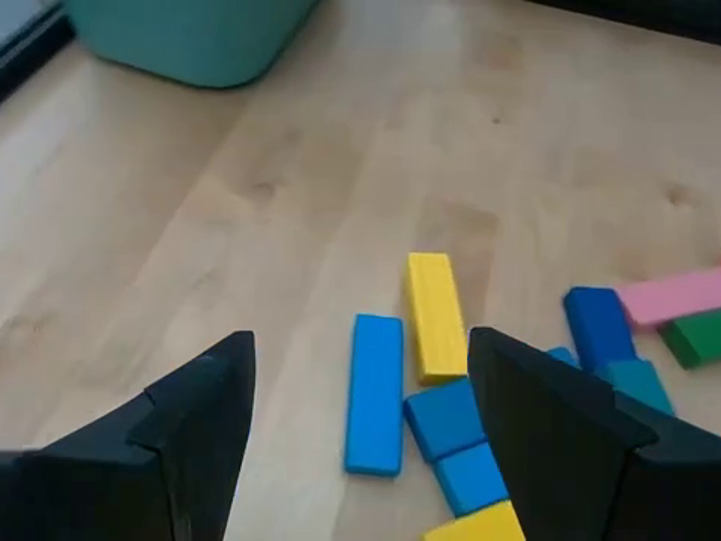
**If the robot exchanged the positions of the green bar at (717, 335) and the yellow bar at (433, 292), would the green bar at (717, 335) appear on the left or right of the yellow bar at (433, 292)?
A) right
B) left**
B

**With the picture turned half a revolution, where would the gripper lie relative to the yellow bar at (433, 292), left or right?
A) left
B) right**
B

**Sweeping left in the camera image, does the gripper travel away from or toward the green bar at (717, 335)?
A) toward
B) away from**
B

